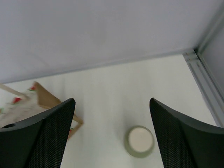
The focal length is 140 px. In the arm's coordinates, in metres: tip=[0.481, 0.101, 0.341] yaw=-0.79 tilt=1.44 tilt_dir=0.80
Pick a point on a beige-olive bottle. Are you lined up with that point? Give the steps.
Beige-olive bottle: at (140, 141)
Spot straight below the gripper: (126, 144)
Gap right in the picture ≈ 0.035 m
Gap up in the picture ≈ -0.016 m (measured parallel to the ground, though from here the point appears above the landing spot)
Picture right, in the arm's axes = (cos(yaw), sin(yaw)) = (cos(-0.79), sin(-0.79)) = (0.704, -0.710)
Picture up, in the arm's axes = (-sin(yaw), cos(yaw)) = (0.710, 0.704)
Move = gap right × picture right + gap up × picture up = 0.035 × (0.704, -0.710) + (-0.016) × (0.710, 0.704) = (0.013, -0.036) m
New position = tip + move = (0.481, 0.101) + (0.013, -0.036) = (0.494, 0.065) m
Length of the move = √(0.013² + (-0.036)²) = 0.038 m
Lined up (within 0.02 m)? 0.038 ≥ 0.02, so no
